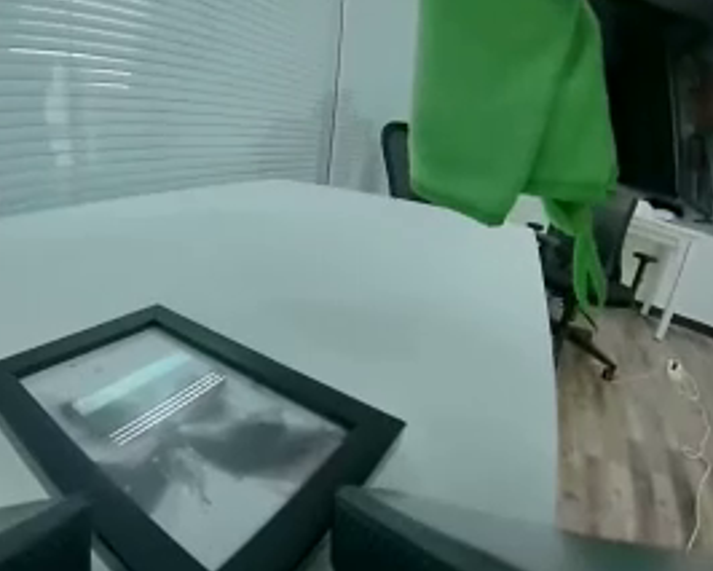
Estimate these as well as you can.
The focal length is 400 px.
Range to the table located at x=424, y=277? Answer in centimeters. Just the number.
38.2
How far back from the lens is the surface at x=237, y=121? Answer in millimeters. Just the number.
797
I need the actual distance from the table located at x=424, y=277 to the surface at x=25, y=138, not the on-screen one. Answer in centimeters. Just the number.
52.1
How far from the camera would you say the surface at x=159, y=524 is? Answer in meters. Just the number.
0.096
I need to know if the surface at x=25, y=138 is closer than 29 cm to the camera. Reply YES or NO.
NO.
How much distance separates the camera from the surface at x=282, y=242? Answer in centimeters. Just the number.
41.8
